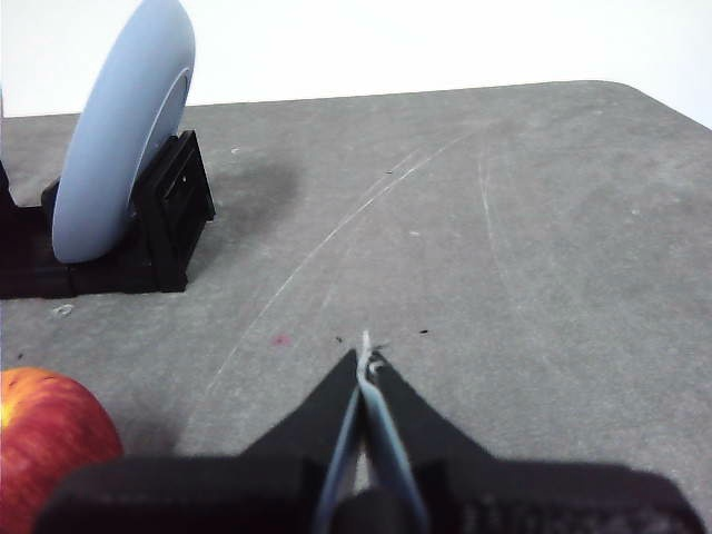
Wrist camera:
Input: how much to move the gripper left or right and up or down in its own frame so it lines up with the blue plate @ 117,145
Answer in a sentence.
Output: The in-plane displacement from the gripper axis to the blue plate @ 117,145 amounts to 13.6 centimeters left and 3.4 centimeters up.
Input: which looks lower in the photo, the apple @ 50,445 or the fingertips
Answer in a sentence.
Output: In the photo, the apple @ 50,445 appears lower than the fingertips.
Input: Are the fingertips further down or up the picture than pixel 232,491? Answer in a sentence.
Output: The fingertips are further up in the picture.
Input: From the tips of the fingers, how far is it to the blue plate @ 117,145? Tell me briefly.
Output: approx 21.9 centimeters
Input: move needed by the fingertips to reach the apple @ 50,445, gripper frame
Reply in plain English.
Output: To get to the apple @ 50,445: 11.5 centimeters left, 5.6 centimeters down and 3.3 centimeters forward.
